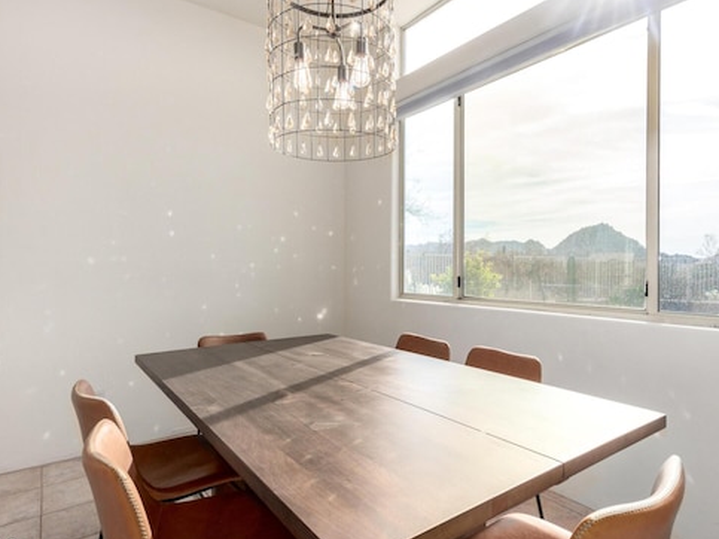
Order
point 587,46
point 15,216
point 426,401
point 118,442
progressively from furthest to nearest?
point 15,216 > point 587,46 > point 426,401 > point 118,442

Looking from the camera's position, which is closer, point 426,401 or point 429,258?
point 426,401

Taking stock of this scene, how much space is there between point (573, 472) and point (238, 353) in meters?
1.70

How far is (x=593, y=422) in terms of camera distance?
1243mm

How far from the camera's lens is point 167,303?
133 inches

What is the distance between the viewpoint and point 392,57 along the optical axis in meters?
1.87

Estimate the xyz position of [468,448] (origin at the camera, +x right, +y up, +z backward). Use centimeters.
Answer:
(27, -44, -109)

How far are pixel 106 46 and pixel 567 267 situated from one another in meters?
3.36

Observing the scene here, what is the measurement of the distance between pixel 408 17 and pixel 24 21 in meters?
2.63

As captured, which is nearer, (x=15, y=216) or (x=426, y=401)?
(x=426, y=401)

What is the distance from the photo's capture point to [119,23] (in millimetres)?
3161

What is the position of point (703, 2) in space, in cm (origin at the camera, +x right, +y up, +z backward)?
(155, 121, -186)

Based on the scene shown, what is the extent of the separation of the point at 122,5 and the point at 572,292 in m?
3.55

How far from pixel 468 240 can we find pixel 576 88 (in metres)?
1.20

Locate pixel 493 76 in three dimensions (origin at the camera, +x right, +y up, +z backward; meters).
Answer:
(0.86, 1.24, -2.75)

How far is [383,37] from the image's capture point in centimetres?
186

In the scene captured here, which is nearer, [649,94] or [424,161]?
[649,94]

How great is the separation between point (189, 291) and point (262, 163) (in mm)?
1206

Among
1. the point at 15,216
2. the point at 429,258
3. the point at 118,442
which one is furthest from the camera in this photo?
the point at 429,258

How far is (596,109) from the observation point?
7.51 feet

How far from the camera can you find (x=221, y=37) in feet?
11.7

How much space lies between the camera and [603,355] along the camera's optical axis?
216 cm

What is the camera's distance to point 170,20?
3346 millimetres
